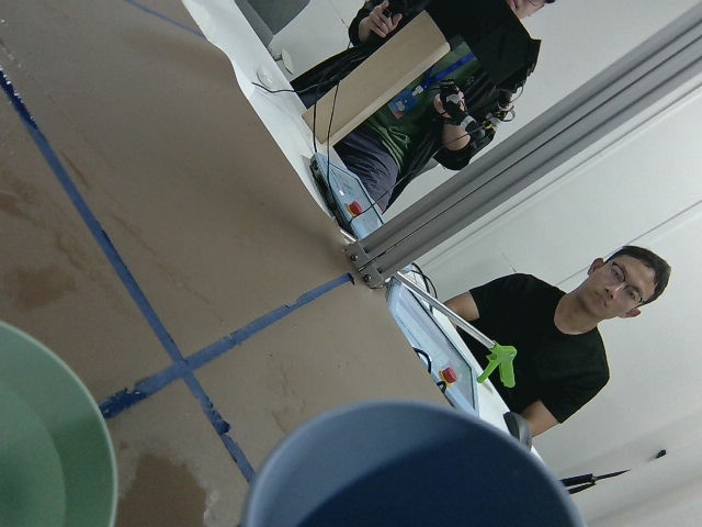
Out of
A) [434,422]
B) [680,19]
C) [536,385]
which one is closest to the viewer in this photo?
[434,422]

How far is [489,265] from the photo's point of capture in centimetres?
253.0

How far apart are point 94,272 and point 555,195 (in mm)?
2396

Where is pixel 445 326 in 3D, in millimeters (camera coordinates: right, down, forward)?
(235, 163, 1277)

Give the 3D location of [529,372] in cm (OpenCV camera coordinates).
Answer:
(54.3, 34.0, 155.8)

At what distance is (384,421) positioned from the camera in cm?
18.5

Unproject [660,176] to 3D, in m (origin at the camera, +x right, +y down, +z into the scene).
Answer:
(1.382, -0.384, 2.268)

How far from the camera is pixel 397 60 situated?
48.75 inches

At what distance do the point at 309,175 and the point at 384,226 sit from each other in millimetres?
486

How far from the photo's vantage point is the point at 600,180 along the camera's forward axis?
2340mm

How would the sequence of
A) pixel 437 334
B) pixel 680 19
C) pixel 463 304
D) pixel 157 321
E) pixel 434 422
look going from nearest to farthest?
pixel 434 422, pixel 157 321, pixel 680 19, pixel 437 334, pixel 463 304

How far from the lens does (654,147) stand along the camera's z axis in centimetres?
226.3

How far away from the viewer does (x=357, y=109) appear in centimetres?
128.4

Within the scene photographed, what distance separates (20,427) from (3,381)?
0.020m

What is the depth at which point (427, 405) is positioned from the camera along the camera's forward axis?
0.186 metres

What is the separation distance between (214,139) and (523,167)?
350 mm

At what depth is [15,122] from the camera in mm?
319

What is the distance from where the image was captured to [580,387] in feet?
5.022

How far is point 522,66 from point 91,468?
47.90 inches

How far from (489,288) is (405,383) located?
1.153 metres

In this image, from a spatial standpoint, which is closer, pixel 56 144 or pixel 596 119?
pixel 56 144

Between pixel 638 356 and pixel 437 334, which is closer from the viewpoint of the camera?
pixel 437 334

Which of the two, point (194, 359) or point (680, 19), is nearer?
point (194, 359)
